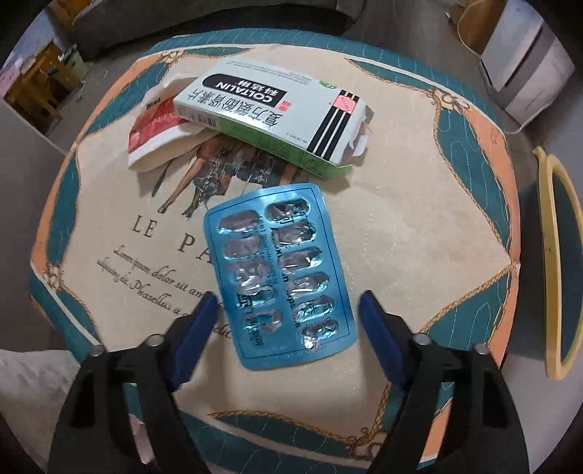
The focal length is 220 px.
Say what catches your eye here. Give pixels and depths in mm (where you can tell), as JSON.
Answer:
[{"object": "bin", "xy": [557, 262]}, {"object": "pill pack", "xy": [280, 270], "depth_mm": 110}]

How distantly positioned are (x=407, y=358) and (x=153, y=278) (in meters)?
0.148

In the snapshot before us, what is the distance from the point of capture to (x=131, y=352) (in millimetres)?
62

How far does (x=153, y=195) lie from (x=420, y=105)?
236 millimetres

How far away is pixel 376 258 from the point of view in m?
0.125

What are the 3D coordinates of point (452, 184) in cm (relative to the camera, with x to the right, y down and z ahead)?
(12.1, -4.0, 13.1)

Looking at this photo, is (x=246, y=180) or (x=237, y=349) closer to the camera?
(x=237, y=349)

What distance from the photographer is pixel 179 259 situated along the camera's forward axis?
0.132 m

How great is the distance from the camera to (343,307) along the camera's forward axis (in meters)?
0.110

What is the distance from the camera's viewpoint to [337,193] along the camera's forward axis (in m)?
0.138

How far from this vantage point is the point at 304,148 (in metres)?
0.124

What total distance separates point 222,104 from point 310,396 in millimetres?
189

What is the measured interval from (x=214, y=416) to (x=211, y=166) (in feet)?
0.556

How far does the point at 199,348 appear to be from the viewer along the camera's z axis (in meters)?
0.082

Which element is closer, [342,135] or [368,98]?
[342,135]

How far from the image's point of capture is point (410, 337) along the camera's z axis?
0.238 ft

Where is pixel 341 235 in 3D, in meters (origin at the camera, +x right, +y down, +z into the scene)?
(0.032, -0.002, 0.131)

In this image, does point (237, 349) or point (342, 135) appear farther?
point (342, 135)
